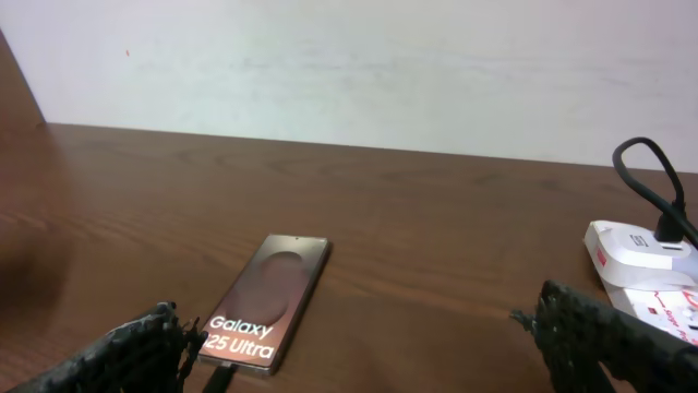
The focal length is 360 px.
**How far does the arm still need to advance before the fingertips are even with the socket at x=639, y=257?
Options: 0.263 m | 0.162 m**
0.162 m

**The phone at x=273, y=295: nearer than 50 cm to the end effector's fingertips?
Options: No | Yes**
Yes

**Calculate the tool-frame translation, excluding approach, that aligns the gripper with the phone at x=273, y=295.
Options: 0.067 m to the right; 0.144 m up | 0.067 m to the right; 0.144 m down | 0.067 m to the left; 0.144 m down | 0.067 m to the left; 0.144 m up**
0.067 m to the left; 0.144 m down

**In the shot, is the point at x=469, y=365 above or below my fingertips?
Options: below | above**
below

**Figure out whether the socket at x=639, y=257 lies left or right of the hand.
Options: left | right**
right

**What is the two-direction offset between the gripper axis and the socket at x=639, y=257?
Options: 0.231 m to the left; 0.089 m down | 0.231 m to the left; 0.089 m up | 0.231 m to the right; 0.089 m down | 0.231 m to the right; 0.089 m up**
0.231 m to the right; 0.089 m down

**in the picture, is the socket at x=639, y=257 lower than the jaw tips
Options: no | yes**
no

